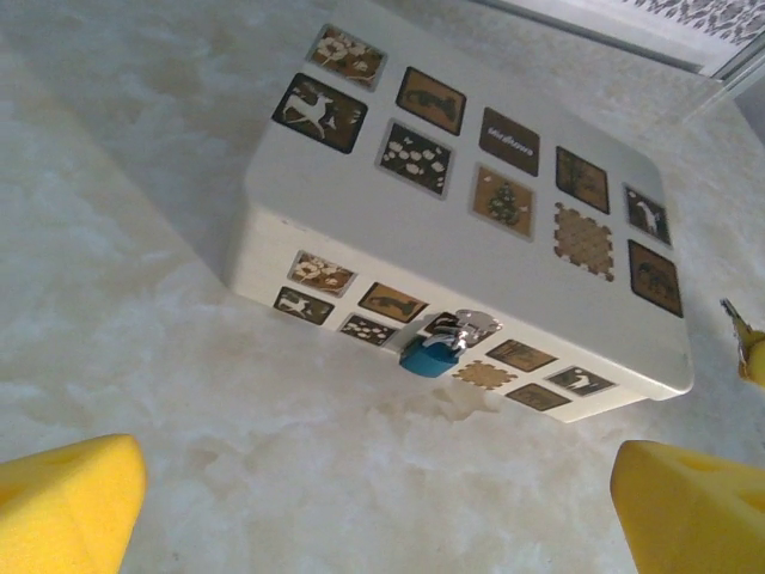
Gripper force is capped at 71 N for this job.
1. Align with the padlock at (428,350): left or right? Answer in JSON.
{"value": "right"}
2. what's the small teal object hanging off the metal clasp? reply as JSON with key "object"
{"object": "padlock"}
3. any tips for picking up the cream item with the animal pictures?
Grip the body, not the lid
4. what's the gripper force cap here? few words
71 N max
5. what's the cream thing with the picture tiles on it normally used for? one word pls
Storage
